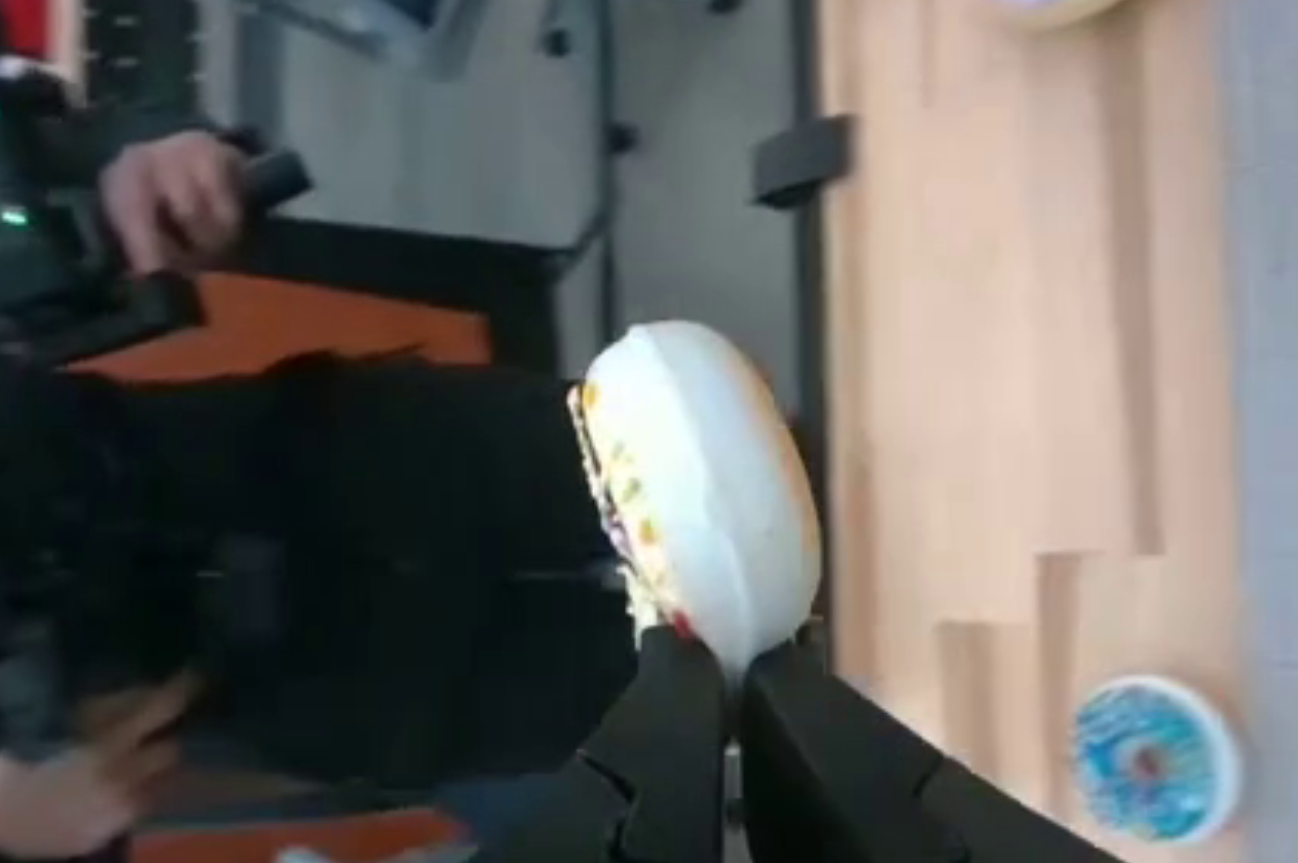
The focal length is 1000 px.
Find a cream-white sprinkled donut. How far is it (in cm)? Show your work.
Position in the image: (692, 454)
Opposite edges: (608, 530), (795, 459)
Size in pixels = sqrt((795 - 608)^2 + (530 - 459)^2) = 200 px
Real size: about 2.0 cm
Distance = focal length * real size / size in pixels = 1000 * 2.0 / 200 = 10.0 cm
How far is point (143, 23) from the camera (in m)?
2.84
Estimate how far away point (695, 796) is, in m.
0.07
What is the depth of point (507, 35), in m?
2.54
